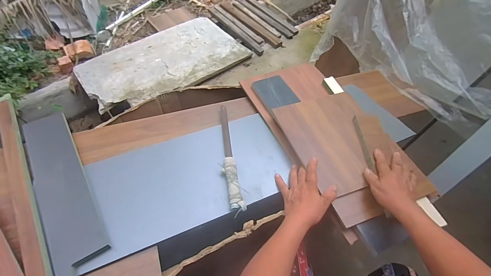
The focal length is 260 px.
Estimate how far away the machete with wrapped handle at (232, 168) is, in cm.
62.5
